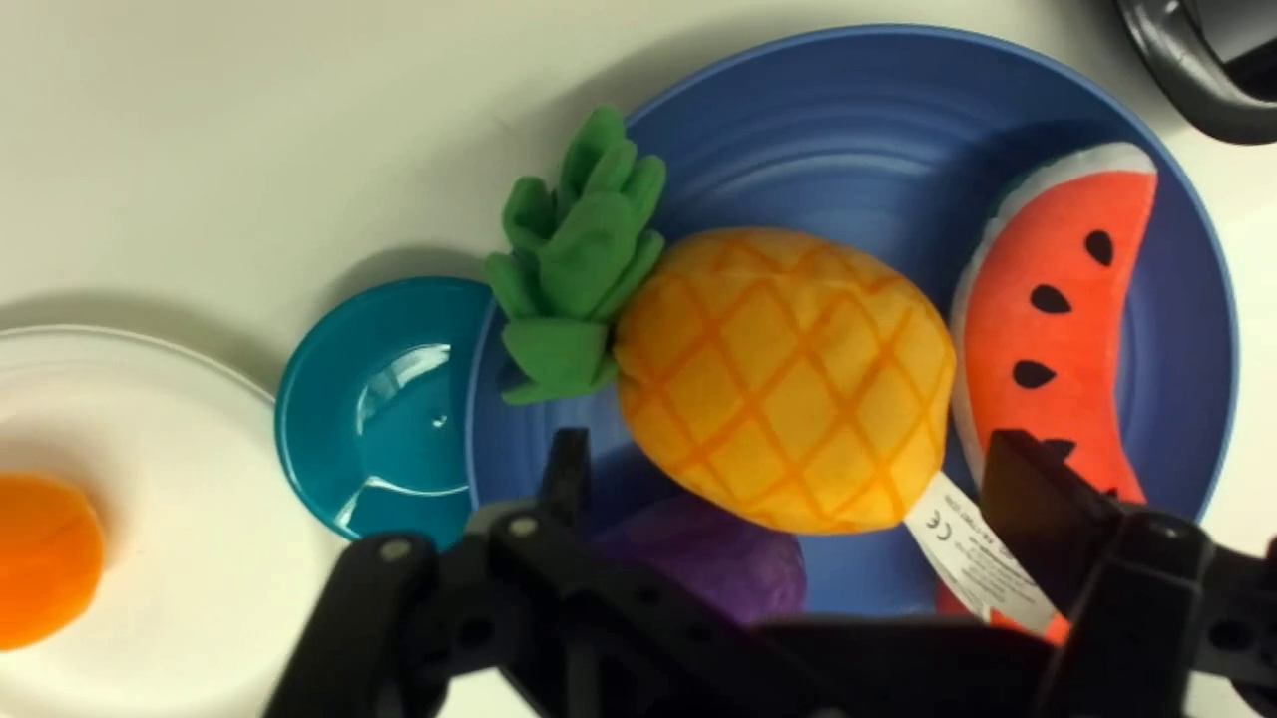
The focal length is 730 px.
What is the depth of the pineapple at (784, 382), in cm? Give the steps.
True size: about 12.8 cm
Edge pixels: (506, 224), (937, 469)
Size in the image = sqrt((937 - 506)^2 + (469 - 224)^2) = 496 px
Distance from the camera = focal length * true size / size in the image = 730 * 12.8 / 496 = 18.8 cm
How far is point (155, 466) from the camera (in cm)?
25.2
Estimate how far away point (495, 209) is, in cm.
24.0
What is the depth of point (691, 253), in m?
0.19
